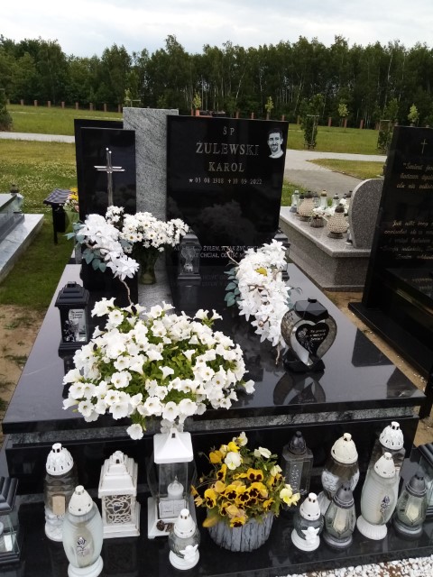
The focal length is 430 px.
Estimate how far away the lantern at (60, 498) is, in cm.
142.4
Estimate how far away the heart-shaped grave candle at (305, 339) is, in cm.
184.3
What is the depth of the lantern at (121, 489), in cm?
144.6
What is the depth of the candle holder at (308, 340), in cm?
184.3
